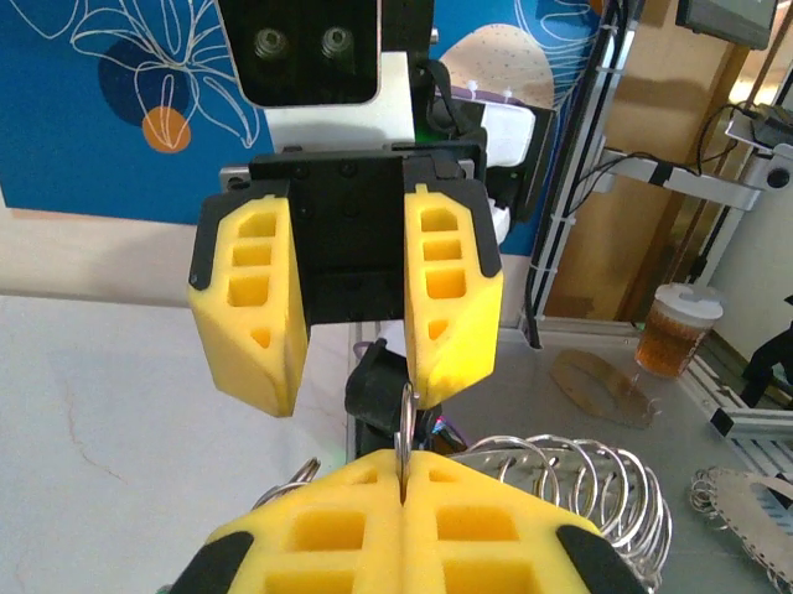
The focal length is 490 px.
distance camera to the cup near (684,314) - 27 inches
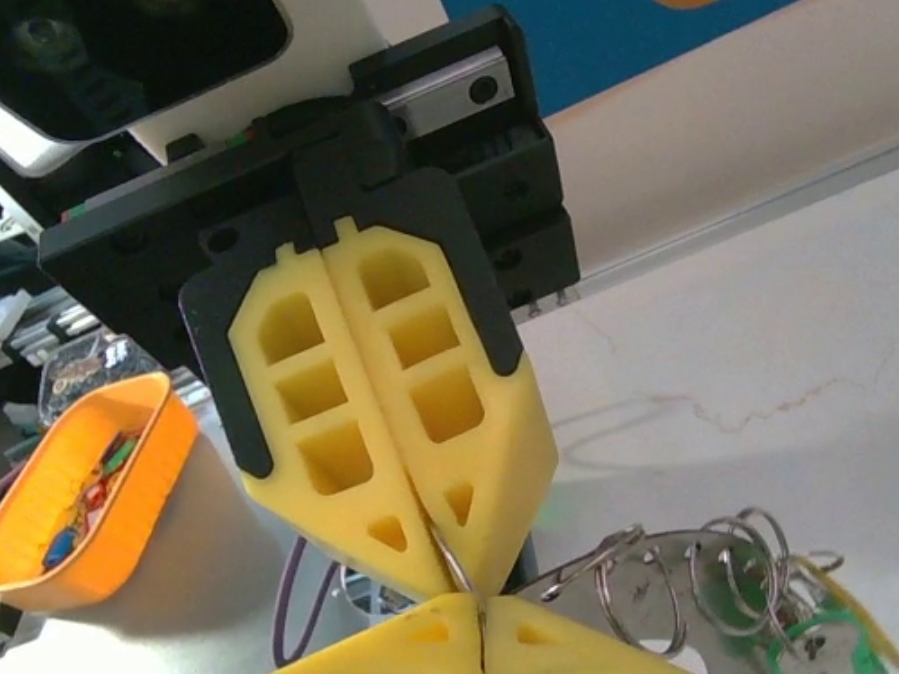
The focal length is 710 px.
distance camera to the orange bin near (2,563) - 26 inches
